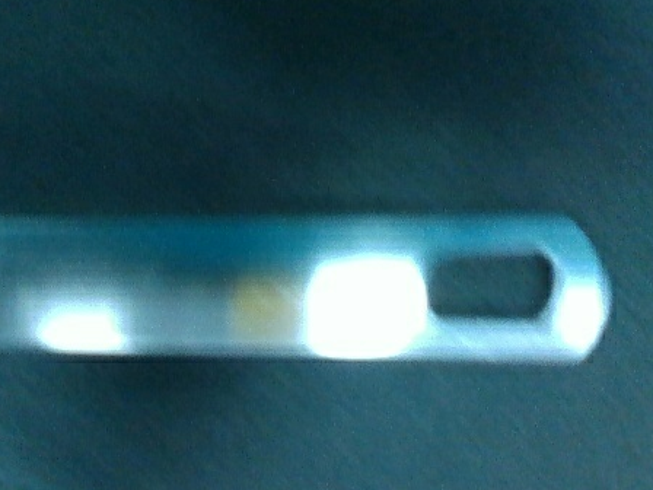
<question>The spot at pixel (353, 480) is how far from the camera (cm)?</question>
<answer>About 16.1 cm.</answer>
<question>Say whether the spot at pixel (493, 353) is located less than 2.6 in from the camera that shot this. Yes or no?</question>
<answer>No.</answer>
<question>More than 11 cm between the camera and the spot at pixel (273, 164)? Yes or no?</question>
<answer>Yes.</answer>
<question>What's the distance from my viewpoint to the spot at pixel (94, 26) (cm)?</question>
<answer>About 16.0 cm.</answer>
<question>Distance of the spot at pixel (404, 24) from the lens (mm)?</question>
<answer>About 161 mm.</answer>
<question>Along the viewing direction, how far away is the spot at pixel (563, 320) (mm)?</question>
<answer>About 161 mm.</answer>
